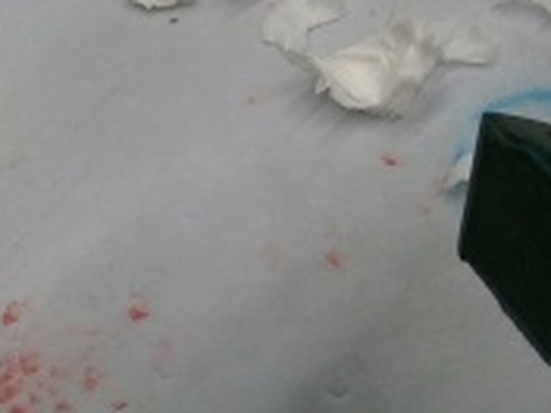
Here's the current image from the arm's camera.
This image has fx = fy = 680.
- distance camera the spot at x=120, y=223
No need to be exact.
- 17 cm
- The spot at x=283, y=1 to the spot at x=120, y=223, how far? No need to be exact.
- 8 cm
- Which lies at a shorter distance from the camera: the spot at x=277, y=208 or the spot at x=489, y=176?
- the spot at x=489, y=176
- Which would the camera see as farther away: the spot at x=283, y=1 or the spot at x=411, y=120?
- the spot at x=283, y=1
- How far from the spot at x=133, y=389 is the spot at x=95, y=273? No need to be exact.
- 3 cm
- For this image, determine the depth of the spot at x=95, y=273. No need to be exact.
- 16 cm
